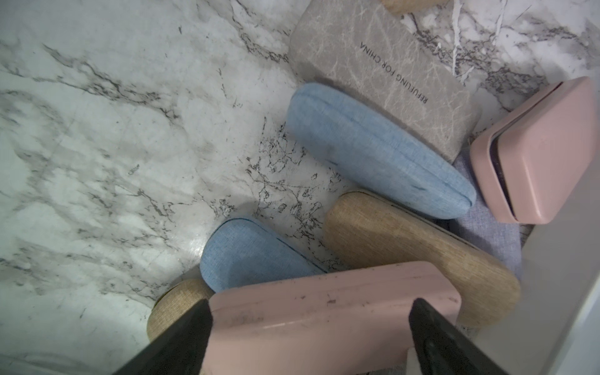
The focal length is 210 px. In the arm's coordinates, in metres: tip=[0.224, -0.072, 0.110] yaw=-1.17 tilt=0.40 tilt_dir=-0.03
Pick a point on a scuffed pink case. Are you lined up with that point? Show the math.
Scuffed pink case: pixel (324, 327)
Where the gripper would land: (289, 245)
Offset right in the picture ~ 0.012 m
Offset up in the picture ~ -0.019 m
Picture right, in the arm's axes = (cos(yaw), sin(yaw)) = (cos(-1.17), sin(-1.17)) = (0.390, -0.921)
Picture up, in the arm's axes = (-sin(yaw), cos(yaw)) = (0.921, 0.390)
Move = offset right * picture right + offset up * picture up = 0.012 * (0.390, -0.921) + (-0.019) * (0.921, 0.390) = (-0.013, -0.018) m
Target = tip + move = (0.224, -0.072) + (-0.013, -0.018) = (0.211, -0.090) m
Distance to move = sqrt((-0.013)**2 + (-0.018)**2) = 0.022 m
Lined up (within 0.02 m)? 0.022 >= 0.02, so no
